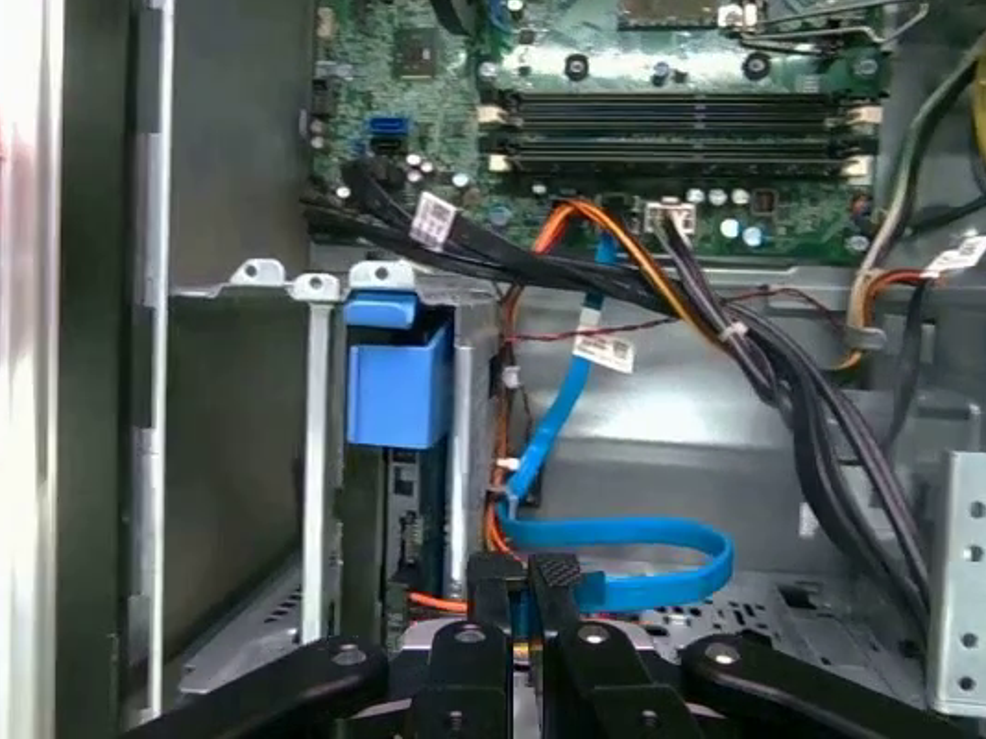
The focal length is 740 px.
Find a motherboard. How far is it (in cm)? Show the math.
Location: (647, 36)
Edge pixels: (318, 58), (889, 58)
Size in pixels = 889 − 318 = 571 px
Real size ≈ 24.7 cm
Depth = focal length × real size / size in pixels = 740 × 24.7 / 571 = 32.0 cm
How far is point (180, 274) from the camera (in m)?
0.208
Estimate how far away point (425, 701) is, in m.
0.092
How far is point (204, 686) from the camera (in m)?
0.206
